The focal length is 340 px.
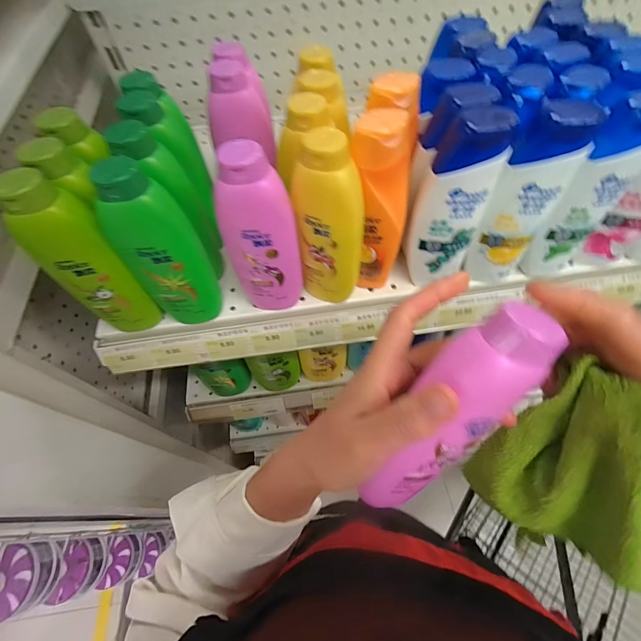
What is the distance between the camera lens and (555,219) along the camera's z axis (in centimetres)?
30.3

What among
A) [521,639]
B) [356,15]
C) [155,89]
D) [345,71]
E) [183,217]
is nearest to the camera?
[521,639]

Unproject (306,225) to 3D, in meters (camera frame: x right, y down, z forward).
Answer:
(-0.012, -0.078, 0.278)

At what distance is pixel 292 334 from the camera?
1.182ft

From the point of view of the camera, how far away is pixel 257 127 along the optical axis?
1.077 feet

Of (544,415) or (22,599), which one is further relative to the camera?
(22,599)

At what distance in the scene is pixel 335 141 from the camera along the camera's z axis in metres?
0.228

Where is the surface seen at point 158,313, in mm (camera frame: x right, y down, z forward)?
(-163, -7, 340)

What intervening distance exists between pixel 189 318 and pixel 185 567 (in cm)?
20.9

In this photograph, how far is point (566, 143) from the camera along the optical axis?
0.822 ft

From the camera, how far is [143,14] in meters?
0.437

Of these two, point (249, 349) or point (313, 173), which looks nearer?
point (313, 173)

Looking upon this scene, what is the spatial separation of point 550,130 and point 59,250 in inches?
14.66

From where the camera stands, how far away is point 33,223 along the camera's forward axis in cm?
22.7

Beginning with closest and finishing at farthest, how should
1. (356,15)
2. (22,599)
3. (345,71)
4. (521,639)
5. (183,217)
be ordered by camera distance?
(521,639) < (183,217) < (22,599) < (356,15) < (345,71)

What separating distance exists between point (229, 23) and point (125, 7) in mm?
129

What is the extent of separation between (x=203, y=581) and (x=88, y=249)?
267 mm

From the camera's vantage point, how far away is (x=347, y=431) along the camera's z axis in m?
0.178

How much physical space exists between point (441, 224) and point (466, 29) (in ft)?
0.645

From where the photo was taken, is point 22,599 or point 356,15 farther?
point 356,15

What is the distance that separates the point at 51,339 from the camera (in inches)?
17.17

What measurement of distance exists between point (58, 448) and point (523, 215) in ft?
1.489

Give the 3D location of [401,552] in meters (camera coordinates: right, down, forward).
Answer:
(0.060, 0.171, 0.248)
